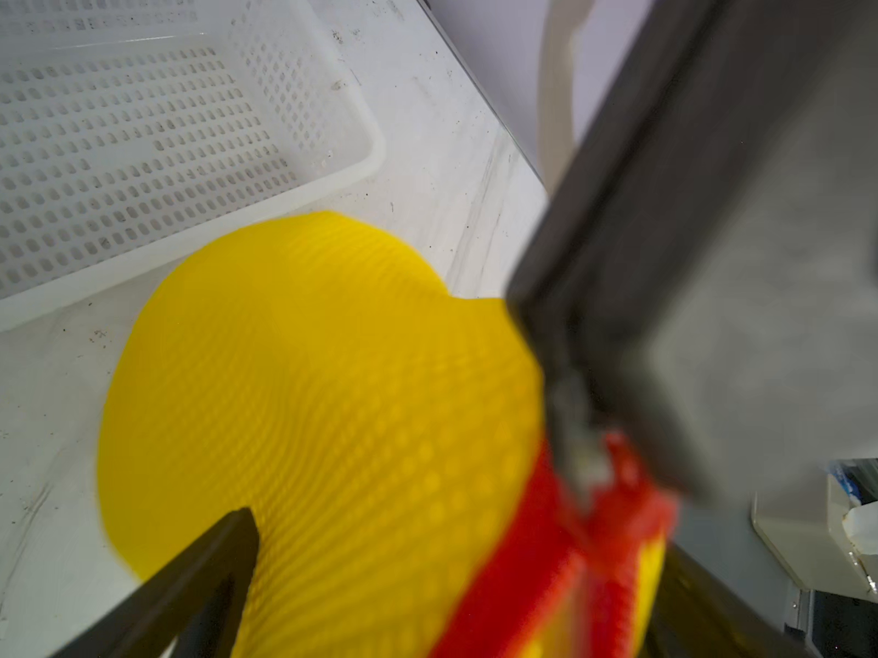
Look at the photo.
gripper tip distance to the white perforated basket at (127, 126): 42 cm
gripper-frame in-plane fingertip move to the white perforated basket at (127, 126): 28 cm to the left, then 9 cm up
